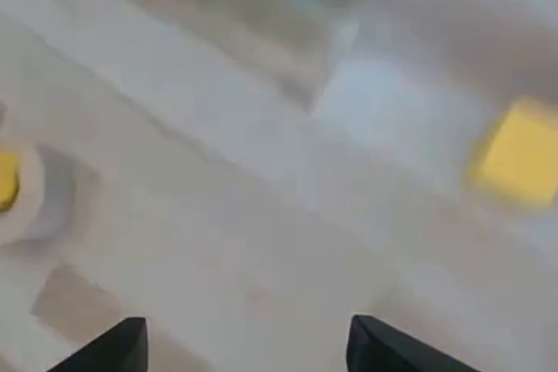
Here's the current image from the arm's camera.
Swiping the yellow cube seen at <525, 162> away from the gripper: right or left, from the camera's view?
right
From the camera's view, does the yellow cube seen at <525, 162> add to the count of things on the gripper's right side?
yes
